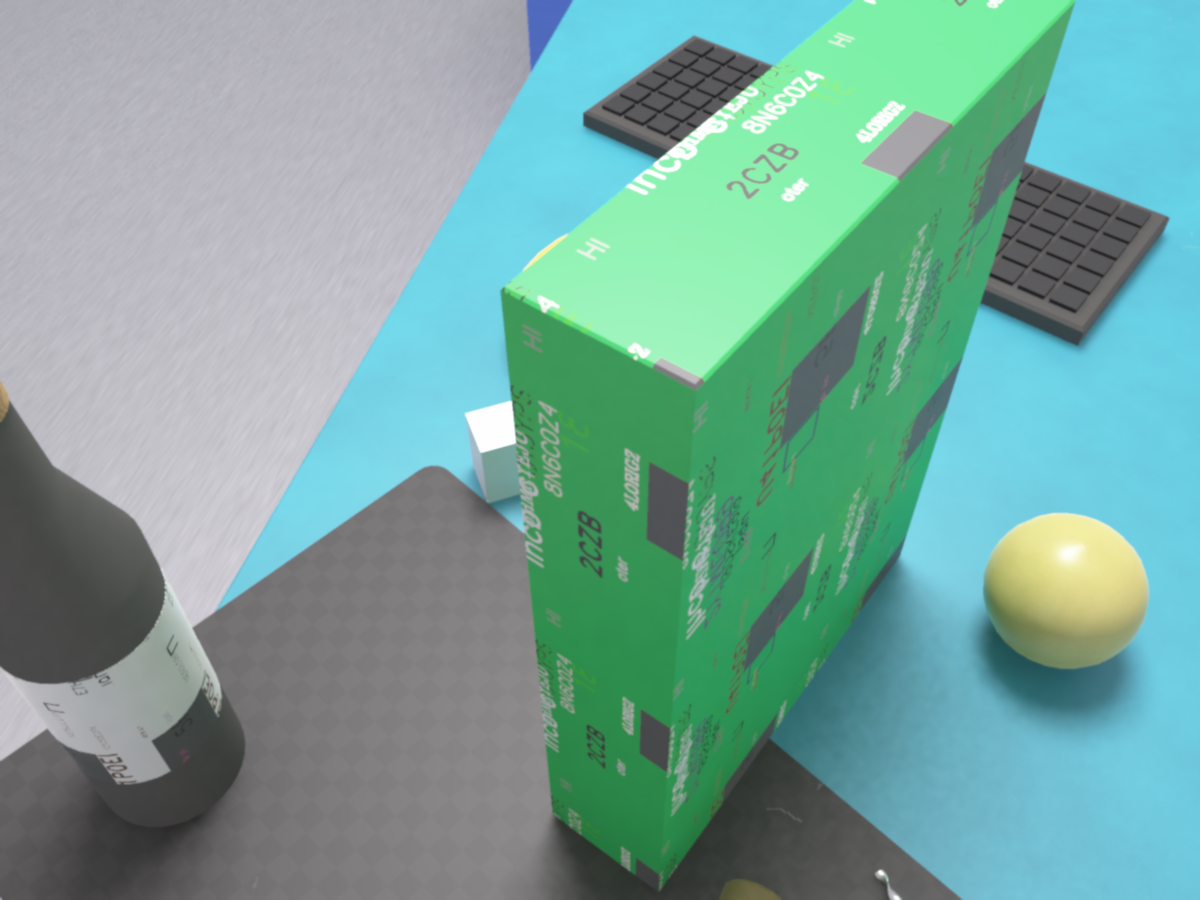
what depth is the box located at (753,396) at
Give it in millimeters. No need to be exact. Don't use digits. Answer: Two hundred sixty-six millimetres.
what depth is point (423,428) at
Give it in millimeters. No need to be exact. Don't use digits. Answer: Six hundred nine millimetres.
what depth is the ball located at (1065,590) at
Give it in millimeters. No need to be exact. Don't use digits. Answer: Four hundred sixty-six millimetres.
what depth is point (400,498) at
Give it in millimeters. No need to be exact. Don't use digits. Answer: Five hundred seventy-seven millimetres.
what depth is point (19,2) at
Give it in millimeters. No need to be exact. Don't use digits. Answer: Two thousand six hundred four millimetres.
what depth is point (769,636) at
Give it in millimeters. No need to be exact. Don't use digits. Answer: Three hundred ninety-seven millimetres.
